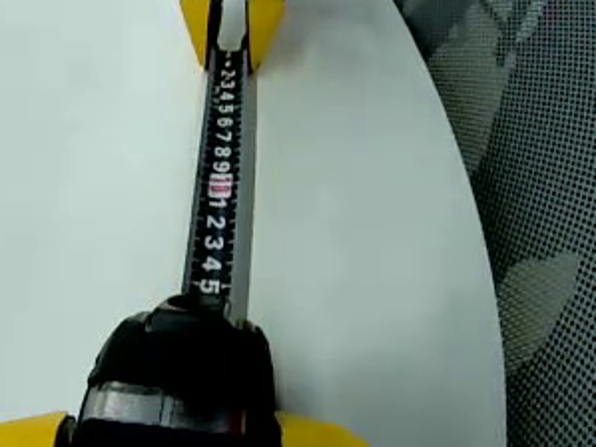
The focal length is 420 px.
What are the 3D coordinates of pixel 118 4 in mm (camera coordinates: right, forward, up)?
(-142, 302, 189)

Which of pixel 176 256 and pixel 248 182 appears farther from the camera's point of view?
pixel 248 182

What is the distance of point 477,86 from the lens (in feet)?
0.90

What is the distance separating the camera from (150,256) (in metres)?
0.19

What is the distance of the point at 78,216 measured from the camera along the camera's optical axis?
191mm

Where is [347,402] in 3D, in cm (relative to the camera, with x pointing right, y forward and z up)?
(2.4, 16.6, -7.3)

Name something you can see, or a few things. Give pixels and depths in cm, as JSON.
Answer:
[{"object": "black tape measure case", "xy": [172, 438], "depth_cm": 7.3}]

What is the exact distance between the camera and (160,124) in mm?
230

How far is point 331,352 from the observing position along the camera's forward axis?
0.578 feet

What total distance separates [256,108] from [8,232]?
15.7cm

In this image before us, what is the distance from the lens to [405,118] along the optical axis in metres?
0.26

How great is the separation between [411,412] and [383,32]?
10.59 inches

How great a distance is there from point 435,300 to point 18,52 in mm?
337

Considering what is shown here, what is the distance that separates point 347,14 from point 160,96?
17.6 cm

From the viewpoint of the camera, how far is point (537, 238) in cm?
21.7

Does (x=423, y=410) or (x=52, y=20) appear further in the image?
(x=52, y=20)

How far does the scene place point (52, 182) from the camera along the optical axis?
0.656 feet

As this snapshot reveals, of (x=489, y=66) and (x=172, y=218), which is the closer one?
(x=172, y=218)
